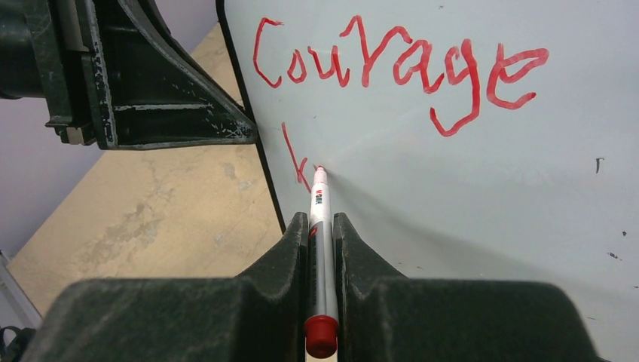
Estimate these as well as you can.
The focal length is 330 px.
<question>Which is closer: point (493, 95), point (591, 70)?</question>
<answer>Point (591, 70).</answer>
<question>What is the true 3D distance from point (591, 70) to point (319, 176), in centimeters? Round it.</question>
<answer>13cm.</answer>
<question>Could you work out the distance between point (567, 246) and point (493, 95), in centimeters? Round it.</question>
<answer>8cm.</answer>
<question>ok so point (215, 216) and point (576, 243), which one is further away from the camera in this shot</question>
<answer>Point (215, 216).</answer>
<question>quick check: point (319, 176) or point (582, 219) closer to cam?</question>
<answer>Point (582, 219).</answer>
